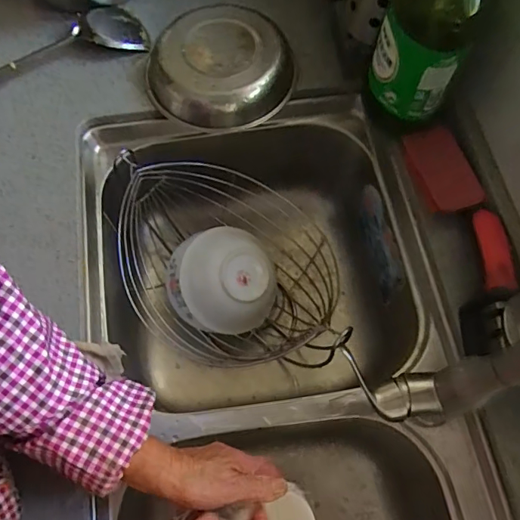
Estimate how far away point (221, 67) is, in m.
0.621
